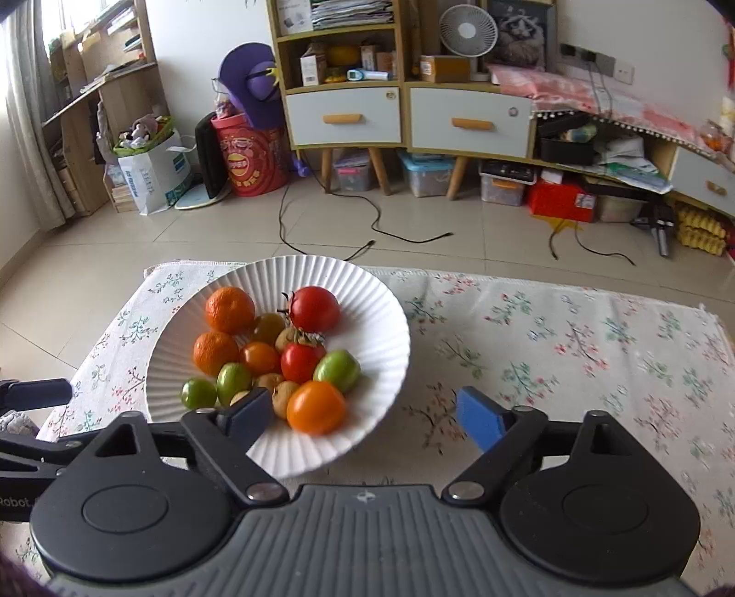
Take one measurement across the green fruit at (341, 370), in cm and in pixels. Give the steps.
Actual size ≈ 2.7 cm
Opposite edges: (320, 360), (358, 378)
Size in the image = √((358 − 320)² + (378 − 360)²) = 42 px
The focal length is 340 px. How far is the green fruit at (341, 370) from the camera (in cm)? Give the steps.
Depth = focal length × actual size / size in the image = 340 × 2.7 / 42 = 21.9 cm
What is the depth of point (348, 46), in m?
0.857
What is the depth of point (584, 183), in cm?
85.9
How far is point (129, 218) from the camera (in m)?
1.300
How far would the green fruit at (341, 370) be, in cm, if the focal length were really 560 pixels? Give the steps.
Depth = focal length × actual size / size in the image = 560 × 2.7 / 42 = 36.0 cm
